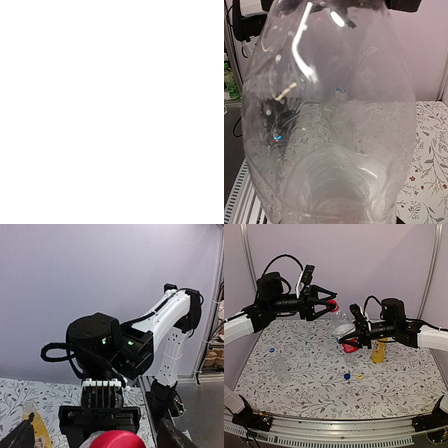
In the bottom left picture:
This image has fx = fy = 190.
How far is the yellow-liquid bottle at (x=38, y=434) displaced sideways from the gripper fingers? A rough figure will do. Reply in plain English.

Something like 13 cm to the left.

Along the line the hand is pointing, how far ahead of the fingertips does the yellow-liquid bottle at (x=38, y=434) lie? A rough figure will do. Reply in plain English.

Looks like 18 cm.

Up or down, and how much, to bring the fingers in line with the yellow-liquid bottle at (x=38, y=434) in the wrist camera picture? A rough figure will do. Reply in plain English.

28 cm down in the tool frame.

